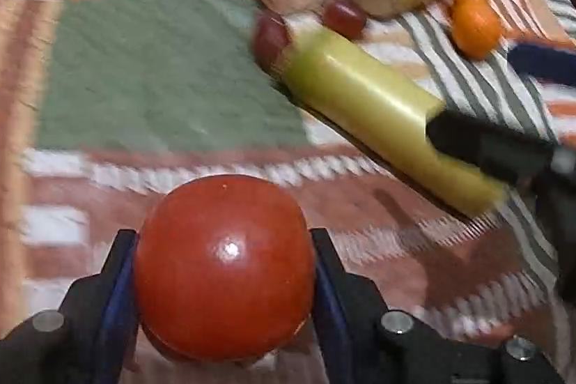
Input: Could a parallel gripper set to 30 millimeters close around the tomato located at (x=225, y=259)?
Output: Nope.
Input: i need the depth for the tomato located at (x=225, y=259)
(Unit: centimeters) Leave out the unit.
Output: 8.8
